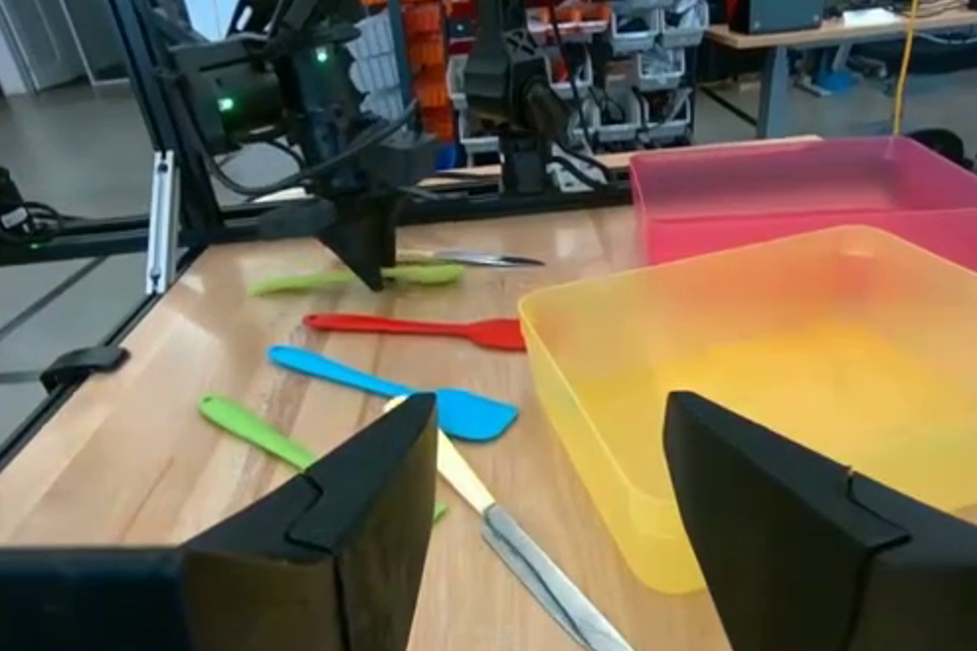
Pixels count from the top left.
Operator: If a tape measure were stretched from the green spatula at 222,412 to the blue spatula at 473,416, which way would it unroll in the image, right or left?
Options: left | right
Robot: right
Operator: Which would survive longer if the image were gradually cropped from the left: the blue spatula at 473,416 or the green spatula at 222,412?
Options: the blue spatula | the green spatula
Robot: the blue spatula
